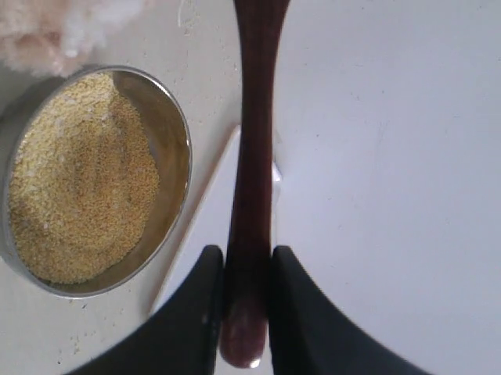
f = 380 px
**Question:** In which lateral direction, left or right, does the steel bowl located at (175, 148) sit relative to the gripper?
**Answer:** Left

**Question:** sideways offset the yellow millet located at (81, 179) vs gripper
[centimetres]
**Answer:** 10.4 centimetres to the left

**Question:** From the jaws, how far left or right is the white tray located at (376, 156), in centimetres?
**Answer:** 16.7 centimetres to the right

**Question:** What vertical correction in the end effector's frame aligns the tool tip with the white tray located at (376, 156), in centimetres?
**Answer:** 8.4 centimetres down

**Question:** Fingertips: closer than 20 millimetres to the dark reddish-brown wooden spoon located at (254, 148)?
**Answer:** No

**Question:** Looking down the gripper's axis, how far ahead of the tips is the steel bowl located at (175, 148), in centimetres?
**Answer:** 16.9 centimetres

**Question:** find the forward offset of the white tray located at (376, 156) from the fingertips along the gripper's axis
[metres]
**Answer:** 0.367 metres

